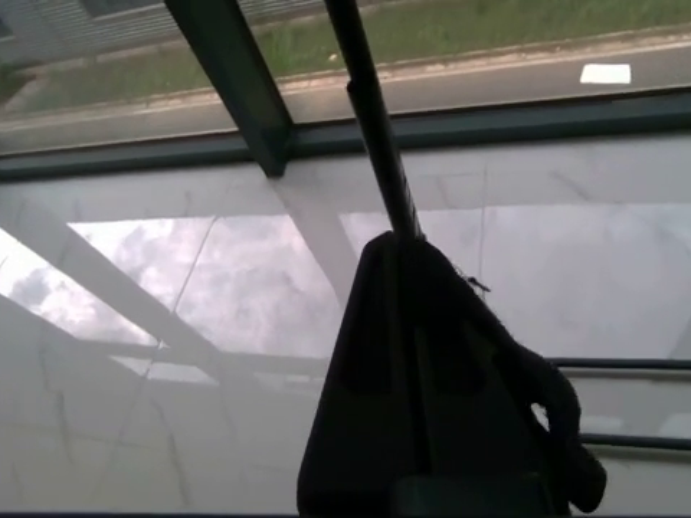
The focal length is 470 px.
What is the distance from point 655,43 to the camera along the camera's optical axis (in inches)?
35.92

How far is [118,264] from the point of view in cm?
112.9

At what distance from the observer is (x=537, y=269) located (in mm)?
761

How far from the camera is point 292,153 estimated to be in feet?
3.690

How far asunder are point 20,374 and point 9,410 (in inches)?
3.13

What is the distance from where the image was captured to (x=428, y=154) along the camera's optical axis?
3.348ft

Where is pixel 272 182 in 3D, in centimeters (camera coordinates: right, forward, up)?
(-17.4, 111.6, 18.4)

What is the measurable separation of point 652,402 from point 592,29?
2.337 ft

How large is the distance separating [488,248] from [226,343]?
52.0 cm

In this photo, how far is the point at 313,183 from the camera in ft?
3.577

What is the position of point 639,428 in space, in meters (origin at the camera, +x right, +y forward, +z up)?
(0.388, 0.608, -0.224)

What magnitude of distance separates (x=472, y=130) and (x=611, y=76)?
28.7cm

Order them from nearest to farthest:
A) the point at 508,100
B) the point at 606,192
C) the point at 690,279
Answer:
the point at 690,279 → the point at 606,192 → the point at 508,100

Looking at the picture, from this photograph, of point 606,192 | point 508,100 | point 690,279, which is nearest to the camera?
point 690,279

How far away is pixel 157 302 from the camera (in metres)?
1.022

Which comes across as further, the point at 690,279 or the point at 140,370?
the point at 140,370

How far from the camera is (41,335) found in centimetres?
108.3

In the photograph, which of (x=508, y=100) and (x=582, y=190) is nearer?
(x=582, y=190)

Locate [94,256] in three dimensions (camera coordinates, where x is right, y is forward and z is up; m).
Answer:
(-0.630, 1.176, 0.006)

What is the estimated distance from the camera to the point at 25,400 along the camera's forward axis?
0.992m

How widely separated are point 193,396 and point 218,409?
61 mm

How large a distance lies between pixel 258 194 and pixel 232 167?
0.453 ft
